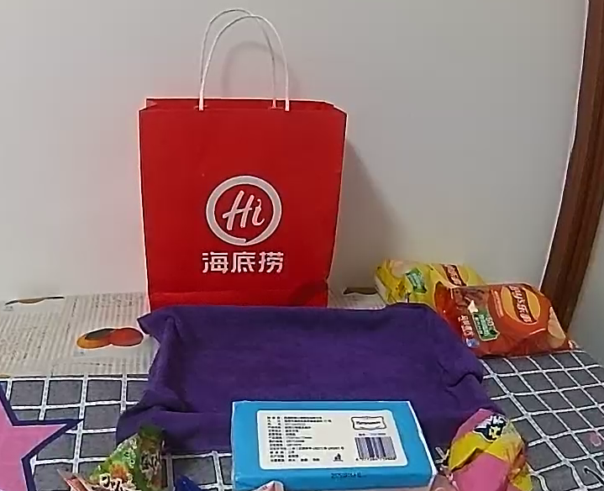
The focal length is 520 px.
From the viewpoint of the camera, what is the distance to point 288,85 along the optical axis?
2.203 feet

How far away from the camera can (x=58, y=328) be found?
23.89 inches

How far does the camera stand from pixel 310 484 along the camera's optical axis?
0.349m

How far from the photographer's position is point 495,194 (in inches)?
31.87

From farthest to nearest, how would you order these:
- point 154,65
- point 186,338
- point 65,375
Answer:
point 154,65
point 186,338
point 65,375

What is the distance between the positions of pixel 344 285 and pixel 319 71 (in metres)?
0.324

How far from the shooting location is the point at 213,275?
2.005 feet

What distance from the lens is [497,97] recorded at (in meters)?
0.750

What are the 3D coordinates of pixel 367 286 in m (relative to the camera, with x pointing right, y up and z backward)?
(0.102, -0.062, -0.802)

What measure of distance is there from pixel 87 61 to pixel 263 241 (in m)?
0.325

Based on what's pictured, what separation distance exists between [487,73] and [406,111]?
152 millimetres

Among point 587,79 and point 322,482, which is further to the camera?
point 587,79

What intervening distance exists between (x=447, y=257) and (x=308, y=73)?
14.56 inches

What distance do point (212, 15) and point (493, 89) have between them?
0.423 m

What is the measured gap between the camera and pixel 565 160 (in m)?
0.821

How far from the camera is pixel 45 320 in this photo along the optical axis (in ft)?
2.025

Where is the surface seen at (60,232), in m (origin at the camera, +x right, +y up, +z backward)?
(-0.328, 0.030, -0.658)

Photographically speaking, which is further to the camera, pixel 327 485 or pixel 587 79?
pixel 587 79

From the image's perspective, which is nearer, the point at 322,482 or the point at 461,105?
the point at 322,482

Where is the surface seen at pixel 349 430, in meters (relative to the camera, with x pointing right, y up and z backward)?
(0.039, -0.146, -0.393)

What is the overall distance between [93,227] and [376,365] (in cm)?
41.5

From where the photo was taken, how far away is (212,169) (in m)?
0.558

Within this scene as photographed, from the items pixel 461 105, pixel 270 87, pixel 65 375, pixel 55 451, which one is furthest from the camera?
pixel 461 105
